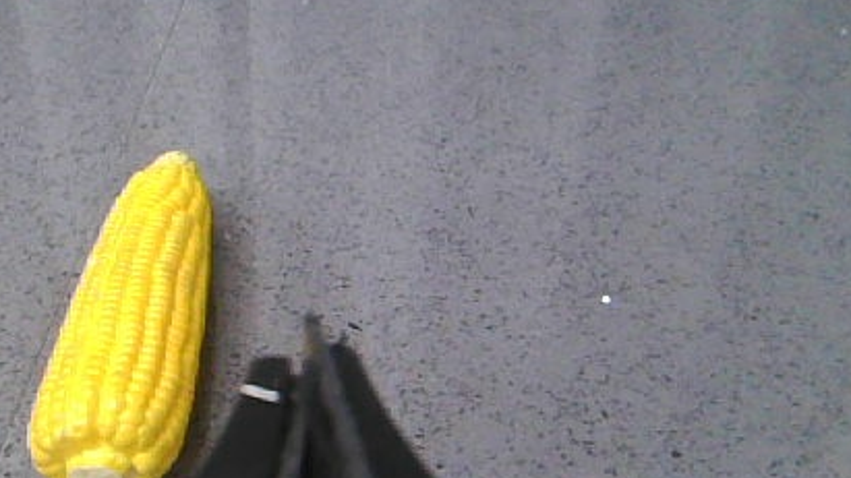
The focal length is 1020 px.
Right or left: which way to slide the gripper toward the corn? Left
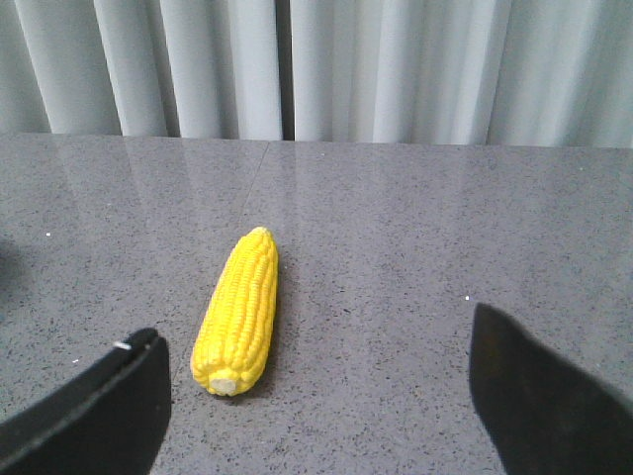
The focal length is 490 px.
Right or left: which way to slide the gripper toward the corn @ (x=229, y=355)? Left
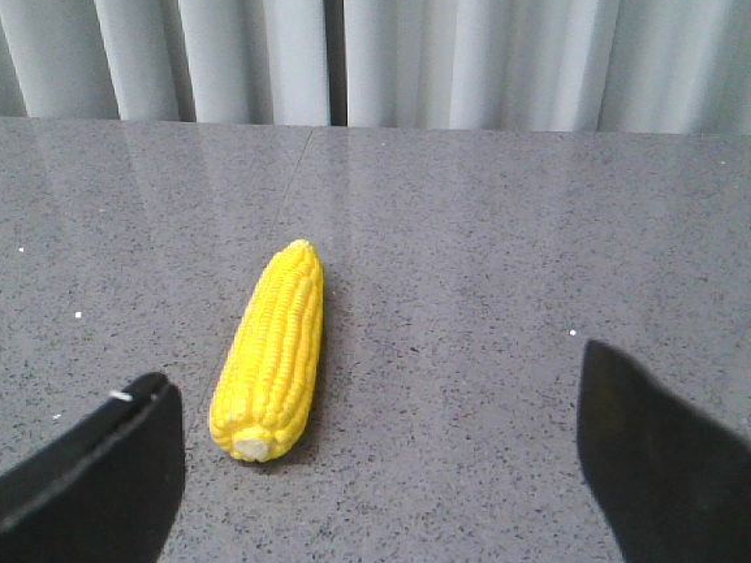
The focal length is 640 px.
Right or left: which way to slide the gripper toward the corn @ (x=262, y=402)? Left
